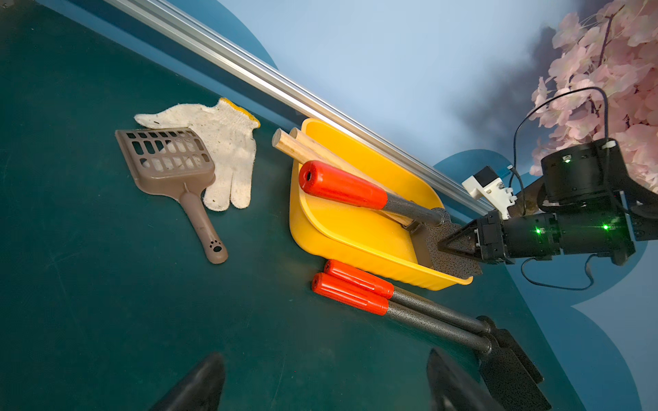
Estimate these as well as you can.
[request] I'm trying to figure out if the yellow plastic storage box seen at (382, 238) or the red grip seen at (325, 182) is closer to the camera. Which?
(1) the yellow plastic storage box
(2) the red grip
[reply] 2
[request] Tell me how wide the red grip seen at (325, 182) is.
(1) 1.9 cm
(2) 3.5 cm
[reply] 2
